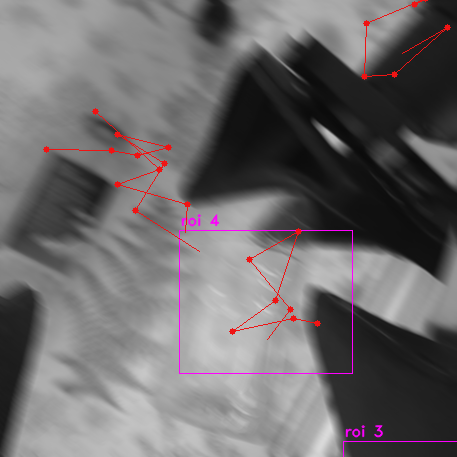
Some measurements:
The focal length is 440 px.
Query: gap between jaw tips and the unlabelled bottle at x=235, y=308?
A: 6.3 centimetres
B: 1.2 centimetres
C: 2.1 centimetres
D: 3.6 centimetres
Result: A
